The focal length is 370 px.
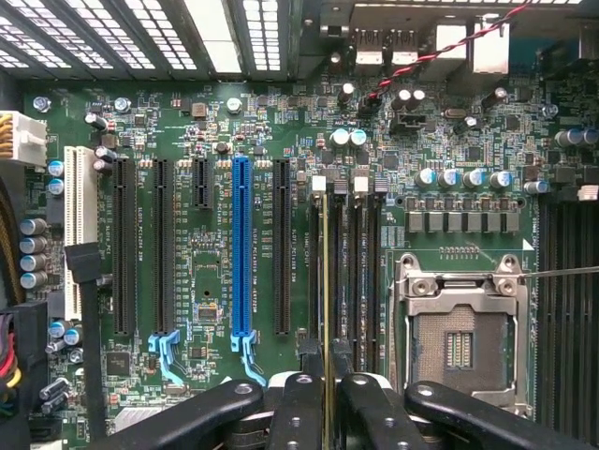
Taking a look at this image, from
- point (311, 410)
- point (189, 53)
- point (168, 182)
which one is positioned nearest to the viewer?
point (311, 410)

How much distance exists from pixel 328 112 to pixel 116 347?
0.555ft

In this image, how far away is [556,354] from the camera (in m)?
0.201

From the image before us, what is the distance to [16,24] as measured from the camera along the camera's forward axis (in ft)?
0.462

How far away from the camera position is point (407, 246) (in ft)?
0.651

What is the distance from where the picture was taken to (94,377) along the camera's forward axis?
0.617 ft

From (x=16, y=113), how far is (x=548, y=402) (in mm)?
309

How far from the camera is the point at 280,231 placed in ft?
0.618

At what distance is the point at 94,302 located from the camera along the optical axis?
180 mm

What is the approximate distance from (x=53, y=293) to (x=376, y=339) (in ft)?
0.562

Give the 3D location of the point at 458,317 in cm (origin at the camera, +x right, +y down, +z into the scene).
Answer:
(8.5, 4.7, 19.6)

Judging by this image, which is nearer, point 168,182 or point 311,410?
point 311,410

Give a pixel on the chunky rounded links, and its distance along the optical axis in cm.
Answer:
[202,412], 8.8 cm

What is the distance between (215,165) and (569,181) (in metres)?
0.190

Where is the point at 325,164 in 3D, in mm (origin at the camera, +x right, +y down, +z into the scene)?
(14, -35, 197)

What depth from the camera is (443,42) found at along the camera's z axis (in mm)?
170

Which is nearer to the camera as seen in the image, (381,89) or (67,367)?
(381,89)

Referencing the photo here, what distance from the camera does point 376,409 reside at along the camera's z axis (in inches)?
3.58
